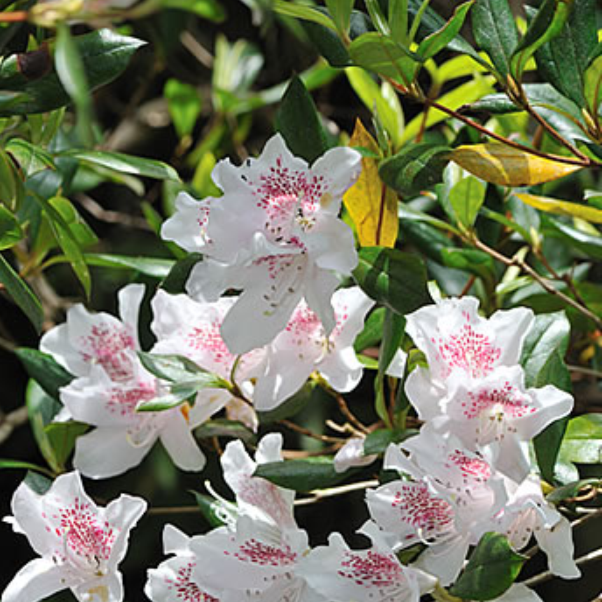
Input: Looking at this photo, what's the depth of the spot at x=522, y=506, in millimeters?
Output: Around 578 mm.
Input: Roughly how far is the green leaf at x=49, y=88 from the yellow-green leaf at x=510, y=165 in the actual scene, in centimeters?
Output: Somewhere around 16.1 cm.
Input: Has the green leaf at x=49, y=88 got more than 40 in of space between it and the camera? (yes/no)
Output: No
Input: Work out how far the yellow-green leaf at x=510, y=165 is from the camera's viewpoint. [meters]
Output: Roughly 0.641 m from the viewpoint.
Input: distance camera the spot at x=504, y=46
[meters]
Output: About 0.633 m.
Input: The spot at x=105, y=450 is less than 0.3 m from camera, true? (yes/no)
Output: No
